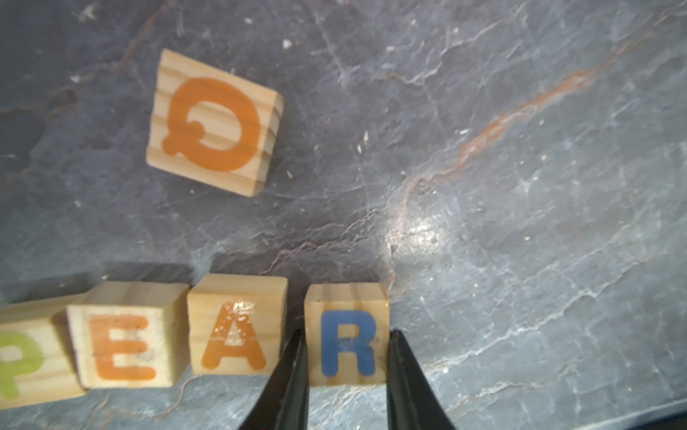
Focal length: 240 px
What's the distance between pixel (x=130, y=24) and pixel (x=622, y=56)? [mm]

Approximately 164 millimetres

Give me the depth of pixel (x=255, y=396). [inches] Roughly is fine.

Approximately 4 inches

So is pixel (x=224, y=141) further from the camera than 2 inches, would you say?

Yep

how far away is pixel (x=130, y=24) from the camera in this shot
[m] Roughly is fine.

Approximately 0.07 metres

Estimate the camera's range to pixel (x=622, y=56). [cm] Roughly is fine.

Approximately 9 centimetres

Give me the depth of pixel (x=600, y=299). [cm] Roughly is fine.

Approximately 11 centimetres

